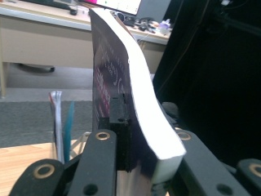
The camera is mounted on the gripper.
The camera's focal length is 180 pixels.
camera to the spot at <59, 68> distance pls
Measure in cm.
~209.6 cm.
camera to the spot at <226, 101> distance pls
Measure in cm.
~139.6 cm.
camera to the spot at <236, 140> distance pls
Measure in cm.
~132.3 cm.
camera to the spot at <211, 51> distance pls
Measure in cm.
~150.5 cm.
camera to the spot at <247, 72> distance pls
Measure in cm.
~126.2 cm.
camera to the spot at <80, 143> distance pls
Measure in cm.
~43.2 cm.
